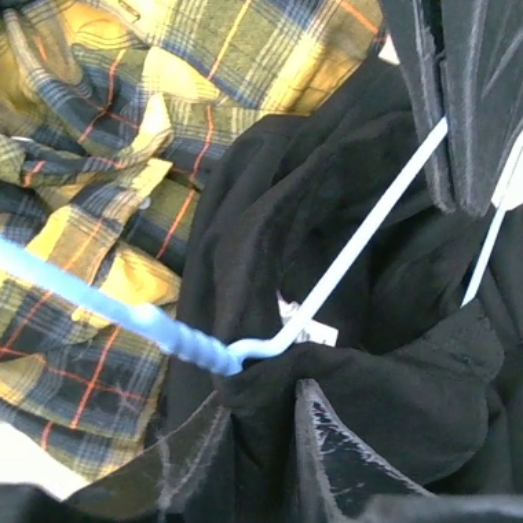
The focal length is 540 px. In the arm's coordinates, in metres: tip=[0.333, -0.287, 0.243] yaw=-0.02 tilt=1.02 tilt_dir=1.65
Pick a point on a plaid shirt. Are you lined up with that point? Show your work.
Plaid shirt: pixel (61, 108)
Spot straight below the gripper: (269, 394)
Error right in the image ≈ -0.166 m
Error up in the image ≈ 0.182 m
Image right, in the arm's axes = (cos(yaw), sin(yaw)) = (cos(-0.02), sin(-0.02)) = (1.000, -0.020)
Image up, in the arm's axes = (-sin(yaw), cos(yaw)) = (0.020, 1.000)
Move = error right · image right + error up · image up = -0.166 · (1.000, -0.020) + 0.182 · (0.020, 1.000) = (-0.162, 0.185) m
Target = tip + move = (0.333, -0.287) + (-0.162, 0.185) = (0.171, -0.102) m
Length of the move = √((-0.162)² + 0.185²) = 0.246 m
Lined up (within 0.02 m)? 0.246 ≥ 0.02, so no
